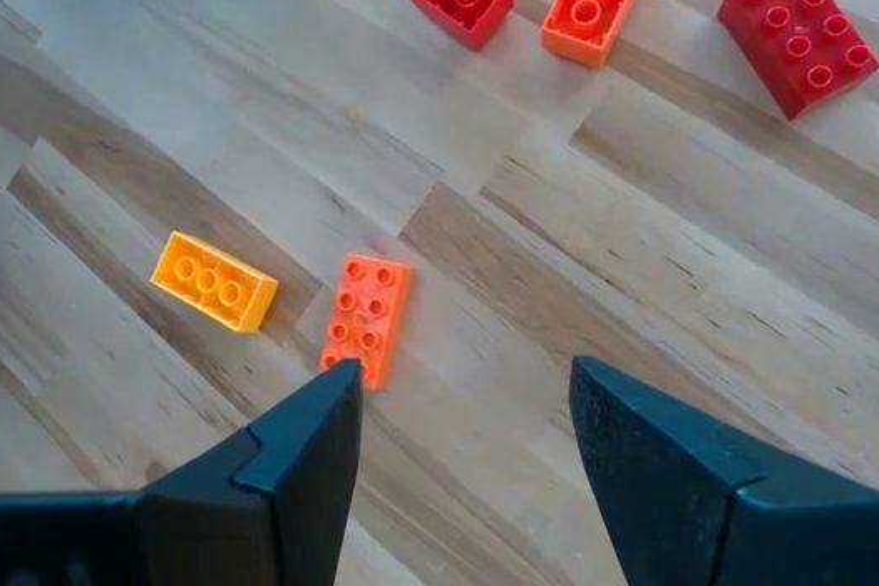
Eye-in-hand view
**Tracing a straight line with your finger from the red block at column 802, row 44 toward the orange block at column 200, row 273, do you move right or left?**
Left.

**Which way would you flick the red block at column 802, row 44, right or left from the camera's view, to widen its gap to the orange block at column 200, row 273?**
Right.

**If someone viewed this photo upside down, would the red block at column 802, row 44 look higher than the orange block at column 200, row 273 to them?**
No.

